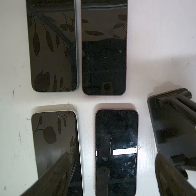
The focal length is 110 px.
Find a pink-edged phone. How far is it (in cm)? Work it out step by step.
Pixel: (116, 149)
Opposite edges: (95, 152), (136, 152)
Span in pixels = 136 - 95 = 41 px
Physical span: about 7.0 cm
Depth = focal length * physical span / span in pixels = 110 * 7.0 / 41 = 18.8 cm
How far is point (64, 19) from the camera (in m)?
0.165
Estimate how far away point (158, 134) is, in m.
0.186
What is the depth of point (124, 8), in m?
0.170
